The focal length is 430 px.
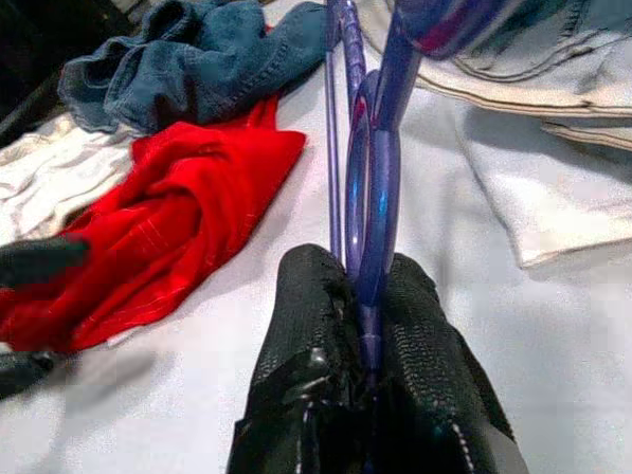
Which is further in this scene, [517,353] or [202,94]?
[202,94]

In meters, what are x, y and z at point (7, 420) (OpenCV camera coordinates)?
(-0.216, 0.129, 0.301)

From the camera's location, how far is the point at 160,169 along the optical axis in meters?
0.310

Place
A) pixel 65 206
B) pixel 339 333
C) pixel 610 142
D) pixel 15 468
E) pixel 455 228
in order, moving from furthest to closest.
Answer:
pixel 65 206
pixel 15 468
pixel 455 228
pixel 610 142
pixel 339 333

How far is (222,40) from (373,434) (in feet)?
1.395

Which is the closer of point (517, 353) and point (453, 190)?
point (517, 353)

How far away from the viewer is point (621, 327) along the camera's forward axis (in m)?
0.153

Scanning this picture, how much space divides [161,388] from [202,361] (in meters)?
0.030

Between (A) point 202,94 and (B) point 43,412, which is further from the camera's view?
(A) point 202,94

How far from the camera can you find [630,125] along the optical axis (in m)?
0.148

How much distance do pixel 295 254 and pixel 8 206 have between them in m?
0.530

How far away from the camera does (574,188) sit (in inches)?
7.11

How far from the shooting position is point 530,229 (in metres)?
0.184

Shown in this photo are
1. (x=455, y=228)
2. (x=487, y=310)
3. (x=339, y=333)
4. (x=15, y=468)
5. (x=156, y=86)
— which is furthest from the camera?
(x=156, y=86)

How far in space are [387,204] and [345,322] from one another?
20 millimetres

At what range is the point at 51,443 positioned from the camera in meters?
0.266

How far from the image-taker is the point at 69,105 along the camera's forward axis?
50.7 centimetres

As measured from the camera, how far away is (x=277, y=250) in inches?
10.90

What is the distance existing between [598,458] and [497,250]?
0.089 meters

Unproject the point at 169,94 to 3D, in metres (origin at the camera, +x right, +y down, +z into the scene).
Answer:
(-0.133, -0.130, 0.383)

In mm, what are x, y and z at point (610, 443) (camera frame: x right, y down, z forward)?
(94, 66, 136)

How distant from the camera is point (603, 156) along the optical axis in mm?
178

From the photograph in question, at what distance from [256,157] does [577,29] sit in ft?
0.666
